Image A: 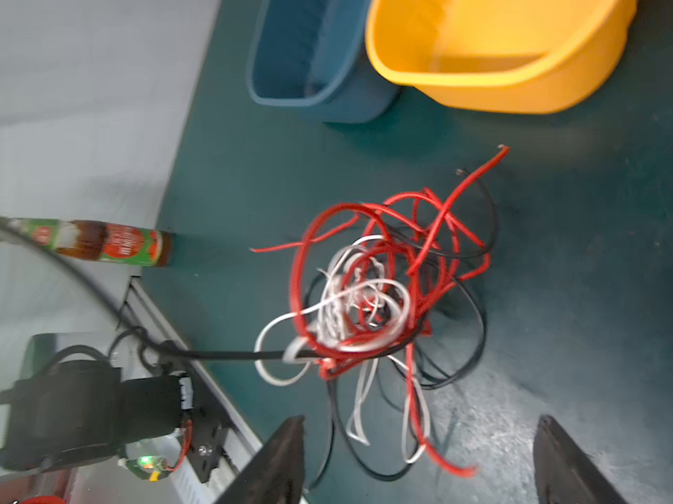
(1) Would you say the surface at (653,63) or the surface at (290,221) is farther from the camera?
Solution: the surface at (290,221)
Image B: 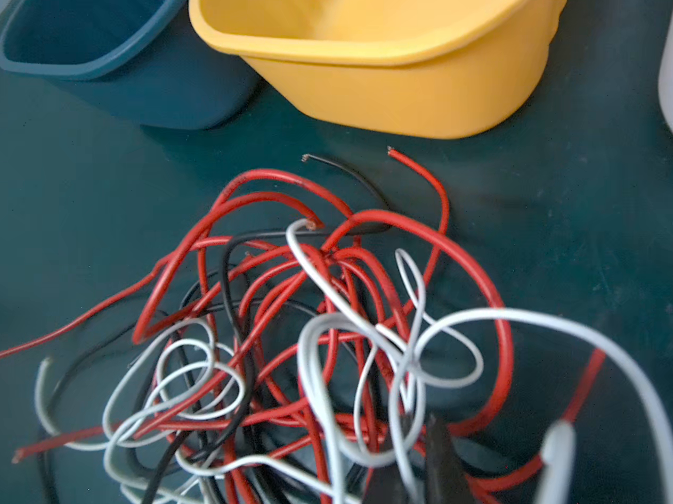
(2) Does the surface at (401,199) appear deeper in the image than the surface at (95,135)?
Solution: no
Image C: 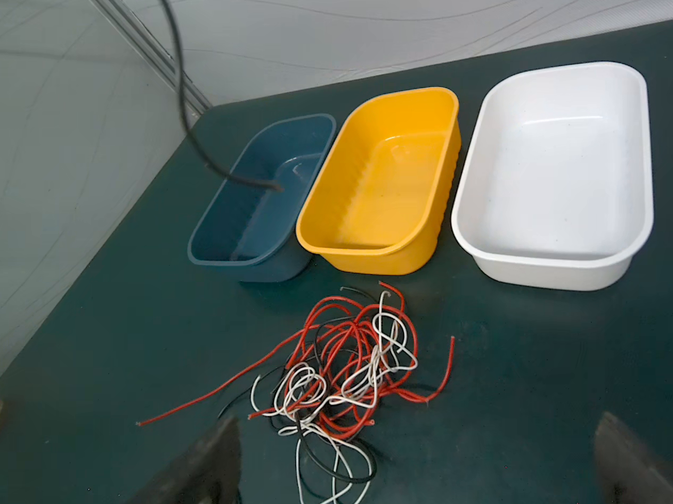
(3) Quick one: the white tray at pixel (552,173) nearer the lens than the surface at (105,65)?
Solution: yes
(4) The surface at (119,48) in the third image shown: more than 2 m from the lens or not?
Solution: no
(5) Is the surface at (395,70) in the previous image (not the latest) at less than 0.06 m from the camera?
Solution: no
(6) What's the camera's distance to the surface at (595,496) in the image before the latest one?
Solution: about 0.097 m
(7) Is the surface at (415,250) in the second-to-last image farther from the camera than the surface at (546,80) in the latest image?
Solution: no
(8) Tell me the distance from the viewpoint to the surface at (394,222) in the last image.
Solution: about 0.442 m
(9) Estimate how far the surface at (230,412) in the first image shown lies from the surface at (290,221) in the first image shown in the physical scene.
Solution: about 0.206 m
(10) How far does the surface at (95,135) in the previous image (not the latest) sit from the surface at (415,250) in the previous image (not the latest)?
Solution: about 0.285 m
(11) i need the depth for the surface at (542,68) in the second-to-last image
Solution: about 0.130 m
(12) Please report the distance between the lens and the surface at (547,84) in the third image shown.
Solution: about 0.366 m
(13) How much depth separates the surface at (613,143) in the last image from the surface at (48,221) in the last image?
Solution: about 0.419 m
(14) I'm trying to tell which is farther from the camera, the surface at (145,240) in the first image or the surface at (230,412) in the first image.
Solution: the surface at (145,240) in the first image
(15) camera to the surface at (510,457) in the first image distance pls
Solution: about 0.197 m
